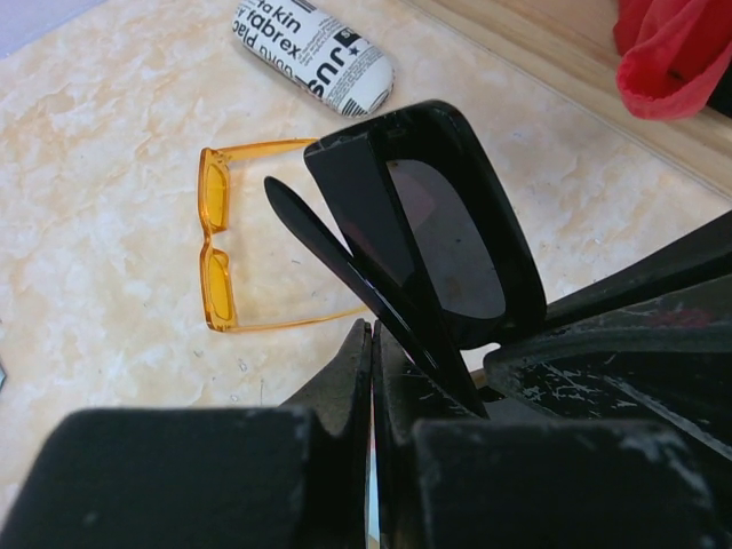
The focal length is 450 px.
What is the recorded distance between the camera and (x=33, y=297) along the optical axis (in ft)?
1.232

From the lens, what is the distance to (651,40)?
0.221 m

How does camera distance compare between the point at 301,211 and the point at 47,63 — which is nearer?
the point at 301,211

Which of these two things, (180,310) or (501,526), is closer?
(501,526)

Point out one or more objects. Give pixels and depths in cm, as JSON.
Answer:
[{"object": "black sunglasses", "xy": [440, 240], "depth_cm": 9.7}, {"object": "printed case", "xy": [315, 58], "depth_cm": 36.3}]

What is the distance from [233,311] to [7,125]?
297 mm

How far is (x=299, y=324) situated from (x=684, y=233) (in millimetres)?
307

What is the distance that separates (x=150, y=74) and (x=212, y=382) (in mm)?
293

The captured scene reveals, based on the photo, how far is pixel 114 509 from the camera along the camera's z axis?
30 mm

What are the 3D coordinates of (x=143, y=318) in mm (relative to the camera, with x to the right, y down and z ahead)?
(-187, 35, 363)

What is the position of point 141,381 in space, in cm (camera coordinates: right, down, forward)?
(-18.3, 8.4, 35.2)

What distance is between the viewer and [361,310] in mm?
350

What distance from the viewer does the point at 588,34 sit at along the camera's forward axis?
38.0cm

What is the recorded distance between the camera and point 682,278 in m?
0.079

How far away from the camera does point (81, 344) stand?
1.190 feet

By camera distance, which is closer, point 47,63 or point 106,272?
point 106,272

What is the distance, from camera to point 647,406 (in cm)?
8.5

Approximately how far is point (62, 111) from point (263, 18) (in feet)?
0.699
